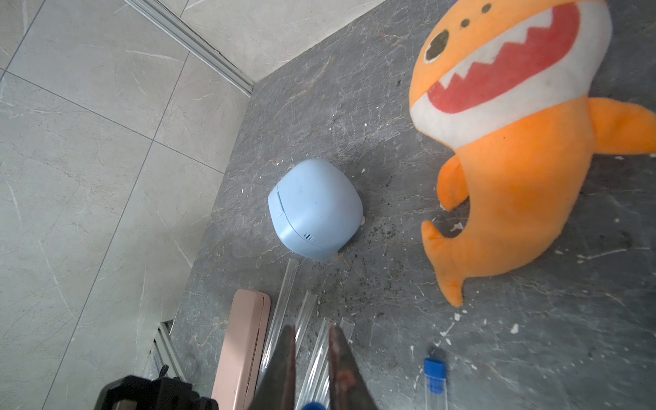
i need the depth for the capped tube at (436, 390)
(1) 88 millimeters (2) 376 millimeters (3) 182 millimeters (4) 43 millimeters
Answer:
3
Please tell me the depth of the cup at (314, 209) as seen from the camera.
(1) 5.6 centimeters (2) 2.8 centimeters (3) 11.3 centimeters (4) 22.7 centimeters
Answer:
4
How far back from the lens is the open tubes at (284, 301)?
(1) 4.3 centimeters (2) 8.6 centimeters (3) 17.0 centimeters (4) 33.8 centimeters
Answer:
4
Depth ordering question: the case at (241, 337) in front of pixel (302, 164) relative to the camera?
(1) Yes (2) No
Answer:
2
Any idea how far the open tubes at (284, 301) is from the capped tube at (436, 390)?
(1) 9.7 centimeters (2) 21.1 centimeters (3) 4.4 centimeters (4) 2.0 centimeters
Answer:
2
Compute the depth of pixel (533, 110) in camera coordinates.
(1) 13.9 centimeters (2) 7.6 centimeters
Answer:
1
